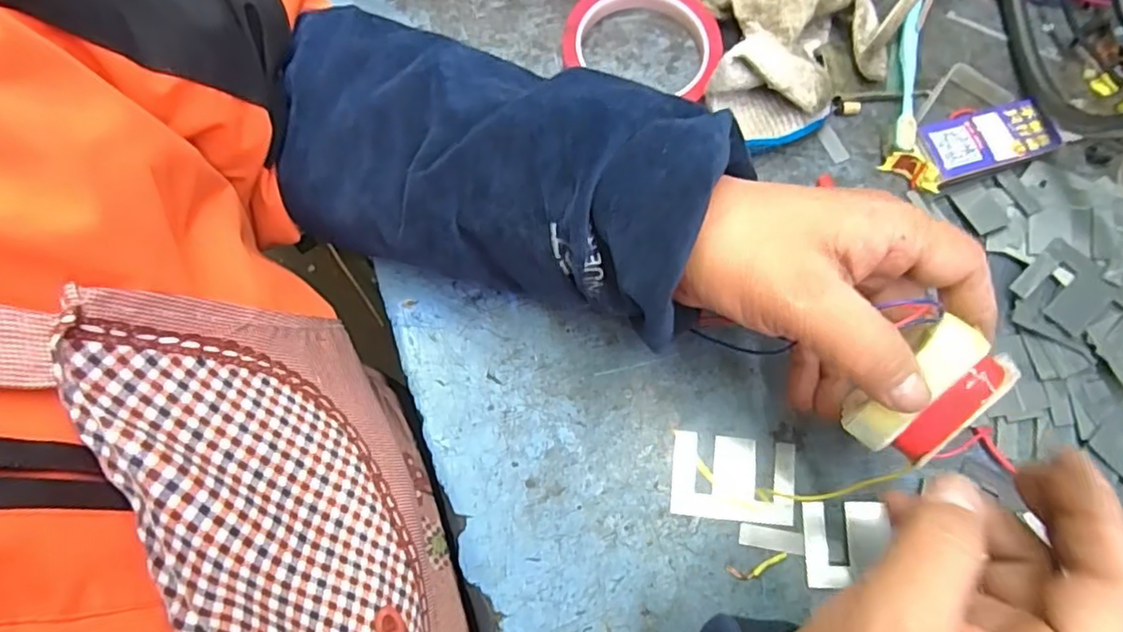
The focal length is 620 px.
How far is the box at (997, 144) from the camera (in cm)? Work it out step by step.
Opposite edges: (927, 158), (1047, 121)
True size ≈ 7.7 cm
Size in the image = sqrt((1047 - 927)^2 + (158 - 121)^2) = 126 px
Distance = focal length * true size / size in the image = 620 * 7.7 / 126 = 37.9 cm
